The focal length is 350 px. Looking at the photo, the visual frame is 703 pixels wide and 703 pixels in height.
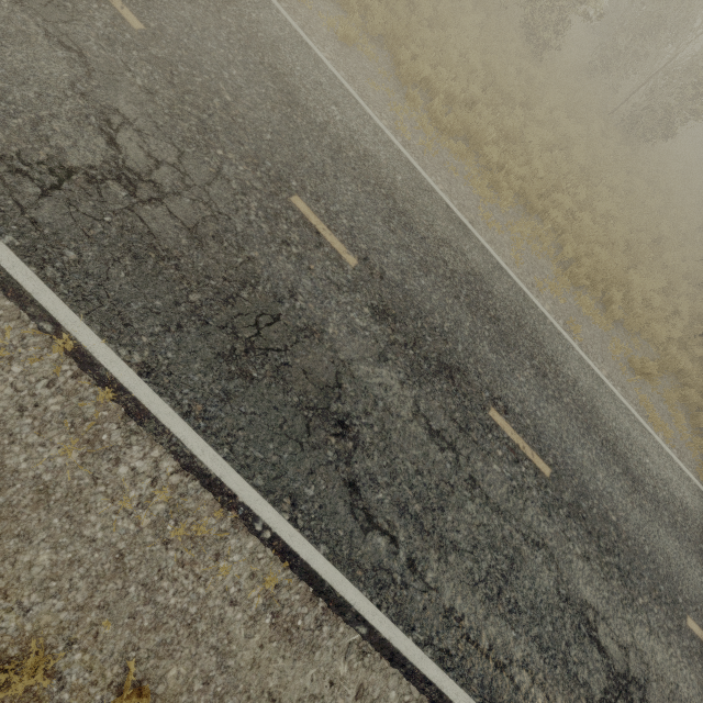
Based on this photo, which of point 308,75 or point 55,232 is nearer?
point 55,232

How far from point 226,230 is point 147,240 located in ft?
3.39

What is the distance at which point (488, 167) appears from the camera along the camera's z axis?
9.80m

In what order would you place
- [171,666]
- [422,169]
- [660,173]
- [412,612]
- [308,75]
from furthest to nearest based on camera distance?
1. [660,173]
2. [422,169]
3. [308,75]
4. [412,612]
5. [171,666]

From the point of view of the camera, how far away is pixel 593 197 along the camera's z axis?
1203 centimetres

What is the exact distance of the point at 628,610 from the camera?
613cm

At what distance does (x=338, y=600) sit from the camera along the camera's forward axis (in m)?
4.21

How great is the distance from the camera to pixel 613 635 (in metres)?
5.79

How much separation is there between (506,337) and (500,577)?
13.9 ft

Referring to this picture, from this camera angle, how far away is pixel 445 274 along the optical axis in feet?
22.9

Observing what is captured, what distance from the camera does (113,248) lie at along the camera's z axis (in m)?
4.31

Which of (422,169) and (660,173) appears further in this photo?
(660,173)

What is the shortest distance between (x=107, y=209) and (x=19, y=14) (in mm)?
3084

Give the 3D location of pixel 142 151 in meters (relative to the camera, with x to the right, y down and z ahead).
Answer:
(-2.90, -2.78, 4.88)

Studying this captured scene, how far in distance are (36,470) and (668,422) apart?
13.3 meters

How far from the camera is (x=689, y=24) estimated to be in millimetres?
13648

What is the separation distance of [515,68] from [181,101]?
1394 centimetres

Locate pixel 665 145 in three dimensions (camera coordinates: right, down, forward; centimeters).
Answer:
(1759, -1155, 1972)

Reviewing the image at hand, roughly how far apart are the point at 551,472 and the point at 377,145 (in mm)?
7374

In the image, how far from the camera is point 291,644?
13.0 ft

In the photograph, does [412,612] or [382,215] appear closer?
[412,612]

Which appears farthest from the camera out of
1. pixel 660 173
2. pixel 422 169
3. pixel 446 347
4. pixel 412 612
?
pixel 660 173

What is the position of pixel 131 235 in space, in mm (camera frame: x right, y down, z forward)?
(-2790, -1468, 4453)
